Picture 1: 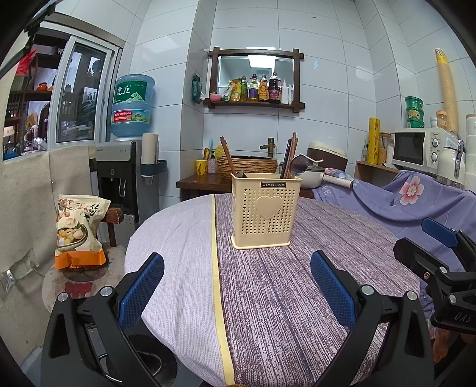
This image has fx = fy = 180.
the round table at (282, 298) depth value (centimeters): 24.6
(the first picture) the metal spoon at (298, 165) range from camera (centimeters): 37.6
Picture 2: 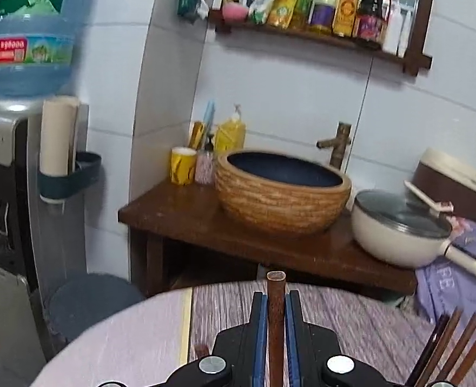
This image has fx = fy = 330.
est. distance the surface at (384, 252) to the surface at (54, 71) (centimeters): 94.3
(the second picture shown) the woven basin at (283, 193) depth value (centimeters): 76.1
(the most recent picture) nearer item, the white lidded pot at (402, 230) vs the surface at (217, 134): white lidded pot at (402, 230)
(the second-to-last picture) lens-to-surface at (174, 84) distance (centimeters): 93.7
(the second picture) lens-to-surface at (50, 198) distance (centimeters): 69.8
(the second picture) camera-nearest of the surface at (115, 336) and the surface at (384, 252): surface at (115, 336)
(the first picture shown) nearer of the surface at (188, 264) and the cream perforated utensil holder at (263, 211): surface at (188, 264)
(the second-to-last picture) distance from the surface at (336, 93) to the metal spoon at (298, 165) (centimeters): 128.7
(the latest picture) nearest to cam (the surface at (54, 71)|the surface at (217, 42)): surface at (54, 71)
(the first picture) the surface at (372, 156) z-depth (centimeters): 107.5
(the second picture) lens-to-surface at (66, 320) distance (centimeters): 75.5
